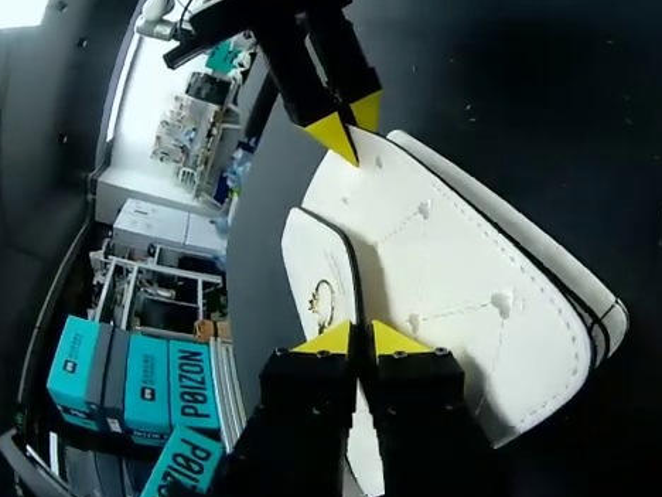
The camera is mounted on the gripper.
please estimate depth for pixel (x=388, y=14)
252 mm.

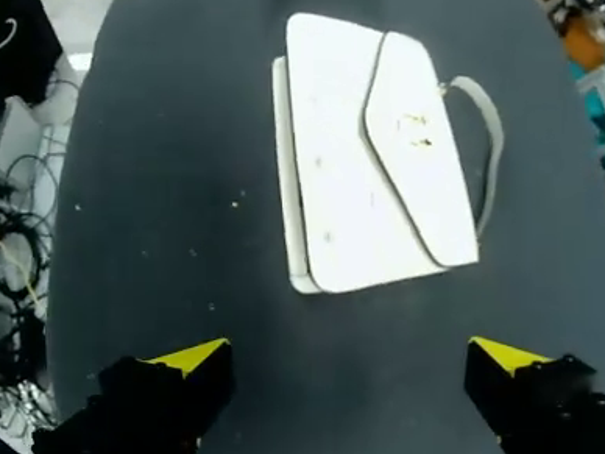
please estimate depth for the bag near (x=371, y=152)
204 mm.

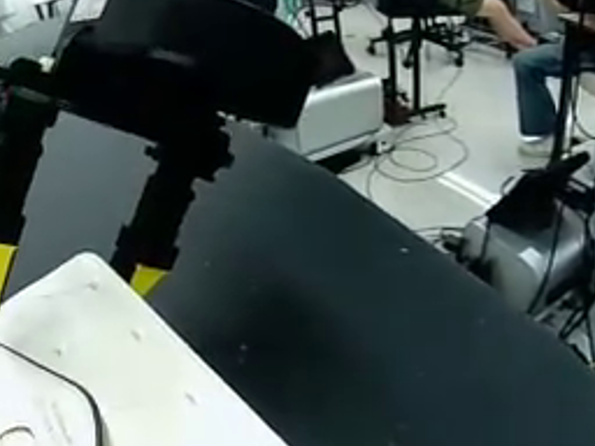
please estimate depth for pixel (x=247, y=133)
496 mm.

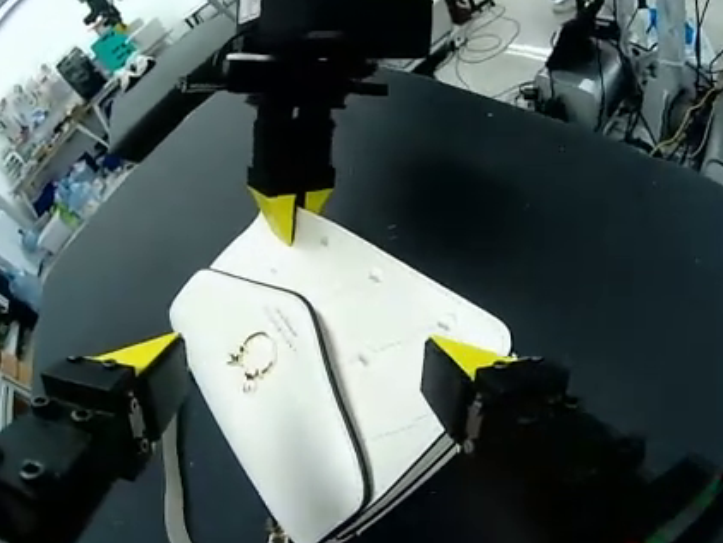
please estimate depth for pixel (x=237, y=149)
434 mm.

